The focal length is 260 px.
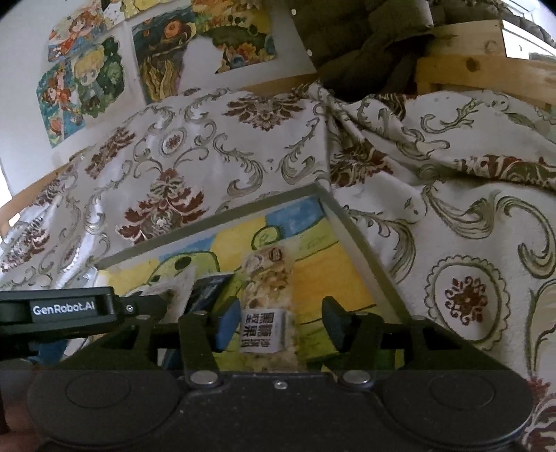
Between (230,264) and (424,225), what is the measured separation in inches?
7.77

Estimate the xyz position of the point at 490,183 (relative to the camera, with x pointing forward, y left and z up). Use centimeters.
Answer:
(18.1, -19.7, 5.3)

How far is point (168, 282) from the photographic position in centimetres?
26.7

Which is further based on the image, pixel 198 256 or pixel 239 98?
pixel 239 98

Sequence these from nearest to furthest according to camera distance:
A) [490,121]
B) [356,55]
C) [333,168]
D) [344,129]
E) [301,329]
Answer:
1. [301,329]
2. [490,121]
3. [333,168]
4. [344,129]
5. [356,55]

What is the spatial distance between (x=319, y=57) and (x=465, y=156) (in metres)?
0.547

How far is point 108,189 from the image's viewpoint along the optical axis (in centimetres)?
43.2

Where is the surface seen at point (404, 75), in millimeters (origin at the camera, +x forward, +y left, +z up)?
(421, -259, 344)

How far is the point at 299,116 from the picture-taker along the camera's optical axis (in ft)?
1.582

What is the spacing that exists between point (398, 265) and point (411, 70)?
17.98 inches

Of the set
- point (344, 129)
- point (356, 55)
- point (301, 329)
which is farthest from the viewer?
point (356, 55)

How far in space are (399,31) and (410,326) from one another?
19.59 inches

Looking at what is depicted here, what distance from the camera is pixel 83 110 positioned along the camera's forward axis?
0.764 metres

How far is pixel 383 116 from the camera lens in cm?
35.6

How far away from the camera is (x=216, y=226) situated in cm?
32.4

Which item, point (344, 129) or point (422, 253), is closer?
point (422, 253)

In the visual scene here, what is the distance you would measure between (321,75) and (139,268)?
644 millimetres

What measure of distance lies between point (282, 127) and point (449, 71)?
0.336 metres

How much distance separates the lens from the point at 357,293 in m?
0.187

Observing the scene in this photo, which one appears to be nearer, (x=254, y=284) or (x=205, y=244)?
(x=254, y=284)

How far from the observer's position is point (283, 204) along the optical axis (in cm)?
31.6

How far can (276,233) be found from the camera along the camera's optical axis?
293 millimetres

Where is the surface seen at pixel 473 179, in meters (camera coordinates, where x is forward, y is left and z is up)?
(0.213, -0.201, 0.064)
